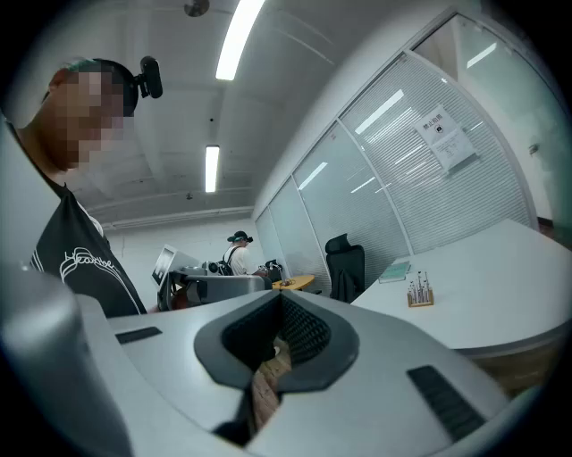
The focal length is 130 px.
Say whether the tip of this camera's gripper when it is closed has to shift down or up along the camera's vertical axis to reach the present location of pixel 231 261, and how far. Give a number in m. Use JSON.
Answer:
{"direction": "down", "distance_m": 0.358}

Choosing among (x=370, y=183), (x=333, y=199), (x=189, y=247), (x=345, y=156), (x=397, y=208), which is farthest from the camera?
(x=189, y=247)

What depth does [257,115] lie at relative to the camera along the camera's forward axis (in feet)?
7.074

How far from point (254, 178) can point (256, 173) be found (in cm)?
25.9

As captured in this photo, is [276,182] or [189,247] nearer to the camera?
[276,182]

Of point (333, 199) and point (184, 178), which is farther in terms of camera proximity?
point (184, 178)

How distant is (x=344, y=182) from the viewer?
4.770 ft

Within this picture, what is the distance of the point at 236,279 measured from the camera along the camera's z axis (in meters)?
0.125

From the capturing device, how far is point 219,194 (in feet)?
12.214

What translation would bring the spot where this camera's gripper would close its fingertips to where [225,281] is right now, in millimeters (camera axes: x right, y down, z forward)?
(-52, 4, 19)

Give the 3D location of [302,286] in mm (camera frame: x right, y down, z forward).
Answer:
(233, 749, 1558)

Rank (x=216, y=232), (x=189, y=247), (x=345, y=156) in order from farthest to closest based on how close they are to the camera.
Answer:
(x=216, y=232)
(x=189, y=247)
(x=345, y=156)

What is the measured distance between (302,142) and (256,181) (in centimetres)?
202.4

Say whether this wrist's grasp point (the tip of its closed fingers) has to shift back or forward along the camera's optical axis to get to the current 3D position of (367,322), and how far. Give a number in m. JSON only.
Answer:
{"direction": "back", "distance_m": 0.052}

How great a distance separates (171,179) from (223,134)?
182.0 cm

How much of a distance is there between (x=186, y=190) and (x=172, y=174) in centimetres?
68.8

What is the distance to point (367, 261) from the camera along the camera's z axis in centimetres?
131.7

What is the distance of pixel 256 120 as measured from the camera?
2252 millimetres

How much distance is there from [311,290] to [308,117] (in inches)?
110.62

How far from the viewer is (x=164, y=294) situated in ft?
0.437

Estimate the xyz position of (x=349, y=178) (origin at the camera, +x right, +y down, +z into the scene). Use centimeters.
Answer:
(74.8, -53.0, 138.5)

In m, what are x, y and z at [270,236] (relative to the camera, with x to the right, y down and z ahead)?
(-0.330, 0.279, 3.355)

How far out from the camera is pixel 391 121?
33.86 inches

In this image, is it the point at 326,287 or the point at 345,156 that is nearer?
the point at 345,156

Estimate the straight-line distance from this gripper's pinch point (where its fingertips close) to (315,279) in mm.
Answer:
2214

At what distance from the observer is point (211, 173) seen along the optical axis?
222.0 cm

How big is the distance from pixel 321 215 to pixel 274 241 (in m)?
1.606
